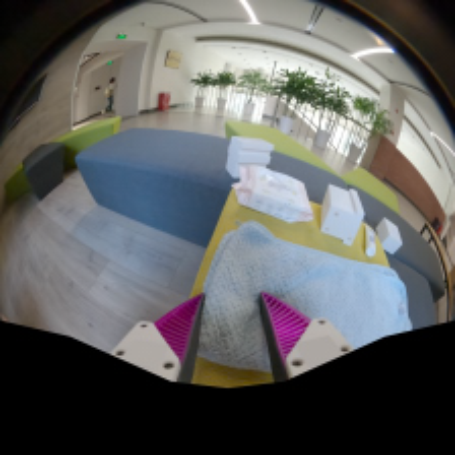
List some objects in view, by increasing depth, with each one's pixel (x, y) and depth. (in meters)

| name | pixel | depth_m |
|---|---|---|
| light blue towel | [364, 303] | 0.172 |
| white box | [342, 216] | 0.275 |
| white tissue pack | [261, 189] | 0.311 |
| white box | [240, 143] | 0.448 |
| white box | [234, 163] | 0.492 |
| blue upholstered bench | [177, 183] | 0.525 |
| green upholstered bench | [281, 143] | 0.979 |
| green potted plant | [330, 98] | 2.504 |
| green potted plant | [297, 88] | 2.597 |
| red fire extinguisher box | [163, 98] | 3.821 |
| green potted plant | [254, 82] | 4.184 |
| green potted plant | [226, 80] | 4.421 |
| green potted plant | [204, 80] | 4.540 |

